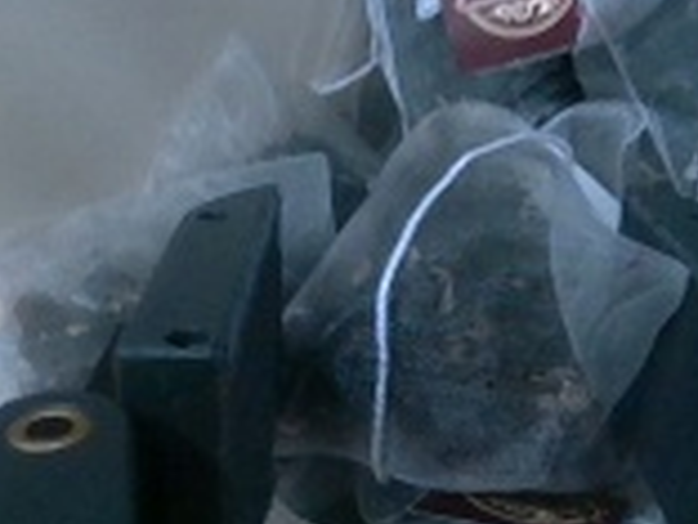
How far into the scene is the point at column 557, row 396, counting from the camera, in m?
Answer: 0.083 m
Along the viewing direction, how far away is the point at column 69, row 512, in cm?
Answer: 6.1 cm
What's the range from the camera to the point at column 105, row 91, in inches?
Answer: 4.4 in
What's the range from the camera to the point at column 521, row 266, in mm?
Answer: 87 mm
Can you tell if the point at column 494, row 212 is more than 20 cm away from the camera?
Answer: no
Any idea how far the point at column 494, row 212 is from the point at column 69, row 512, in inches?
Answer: 1.8 in
